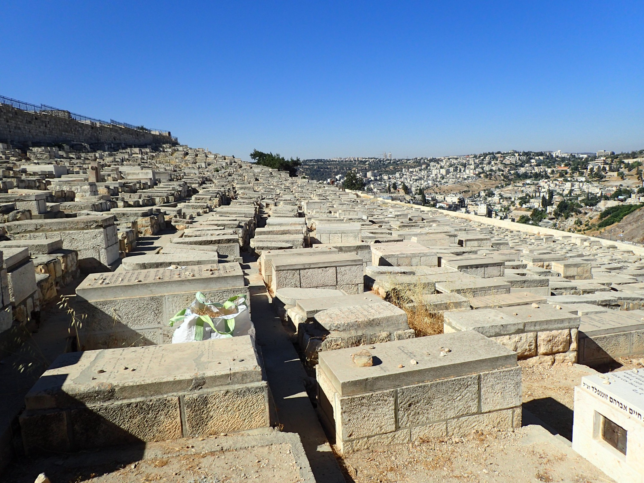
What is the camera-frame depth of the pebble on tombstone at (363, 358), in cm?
277.5
